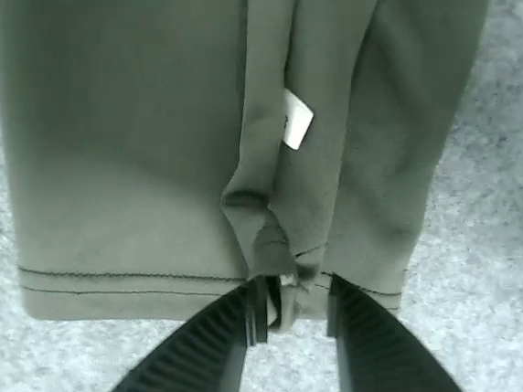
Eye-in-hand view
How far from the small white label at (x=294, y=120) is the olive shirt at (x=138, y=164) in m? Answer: 0.057 m.
